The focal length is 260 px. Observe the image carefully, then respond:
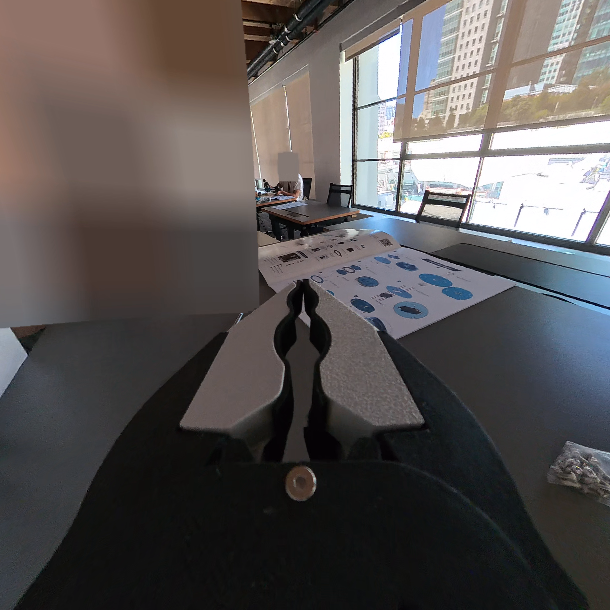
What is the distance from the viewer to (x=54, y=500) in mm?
162

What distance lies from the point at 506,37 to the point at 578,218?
1937mm

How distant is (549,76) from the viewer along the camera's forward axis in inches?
94.20

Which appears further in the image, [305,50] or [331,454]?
[305,50]

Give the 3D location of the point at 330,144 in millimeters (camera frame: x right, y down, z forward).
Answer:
(483, -3035, 4836)

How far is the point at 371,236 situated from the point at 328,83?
535.4 centimetres

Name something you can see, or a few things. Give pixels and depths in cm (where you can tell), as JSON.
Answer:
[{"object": "window", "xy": [376, 181]}, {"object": "desk", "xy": [528, 363], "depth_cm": 22.9}, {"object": "booklet", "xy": [389, 280], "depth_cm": 39.2}]

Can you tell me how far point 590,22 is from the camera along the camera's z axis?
210.8cm

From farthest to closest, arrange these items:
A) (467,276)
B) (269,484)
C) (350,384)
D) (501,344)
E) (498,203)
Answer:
(498,203) → (467,276) → (501,344) → (350,384) → (269,484)

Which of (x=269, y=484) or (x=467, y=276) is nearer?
(x=269, y=484)

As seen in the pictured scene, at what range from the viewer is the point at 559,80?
7.707 ft

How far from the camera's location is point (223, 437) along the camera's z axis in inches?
2.44

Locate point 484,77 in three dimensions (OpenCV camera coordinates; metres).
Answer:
(1.966, -2.479, 2.795)

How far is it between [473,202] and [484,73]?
4.355ft

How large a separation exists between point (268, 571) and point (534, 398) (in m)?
0.24

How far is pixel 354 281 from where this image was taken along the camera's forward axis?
0.40 metres

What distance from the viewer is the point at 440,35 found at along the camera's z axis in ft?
9.91

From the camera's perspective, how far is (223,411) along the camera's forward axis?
0.07 m
